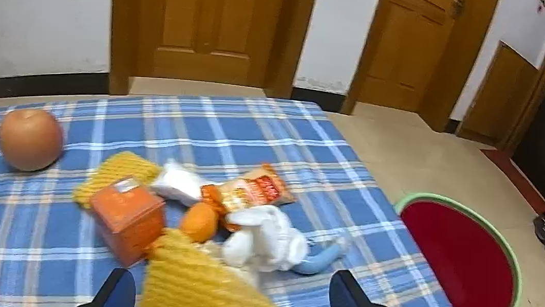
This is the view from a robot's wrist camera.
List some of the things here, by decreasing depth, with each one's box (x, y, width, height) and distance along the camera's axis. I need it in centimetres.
- yellow sponge: [73, 151, 88, 58], 30.1 cm
- orange snack package: [201, 164, 93, 68], 28.9 cm
- small orange fruit: [179, 202, 39, 41], 22.9 cm
- orange box: [90, 177, 75, 90], 21.4 cm

